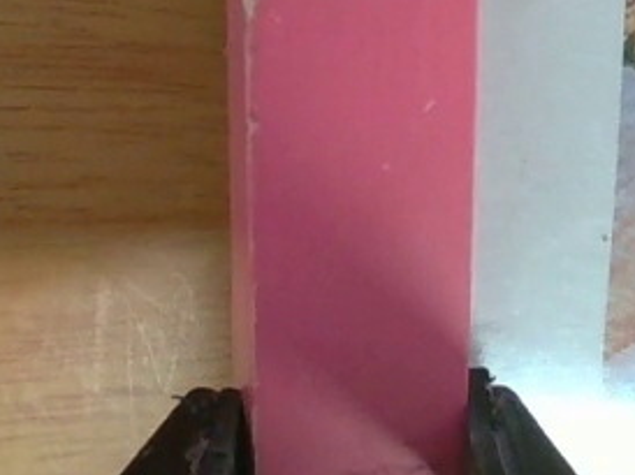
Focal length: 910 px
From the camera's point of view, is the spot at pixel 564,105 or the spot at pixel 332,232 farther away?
spot at pixel 564,105
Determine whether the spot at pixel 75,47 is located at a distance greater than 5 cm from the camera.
Yes.
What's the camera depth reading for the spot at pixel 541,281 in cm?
13.0
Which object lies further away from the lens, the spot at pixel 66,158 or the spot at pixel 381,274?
spot at pixel 66,158
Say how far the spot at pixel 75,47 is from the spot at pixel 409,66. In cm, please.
5.6
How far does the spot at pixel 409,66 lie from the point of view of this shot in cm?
7.6
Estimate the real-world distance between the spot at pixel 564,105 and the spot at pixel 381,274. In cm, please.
6.0
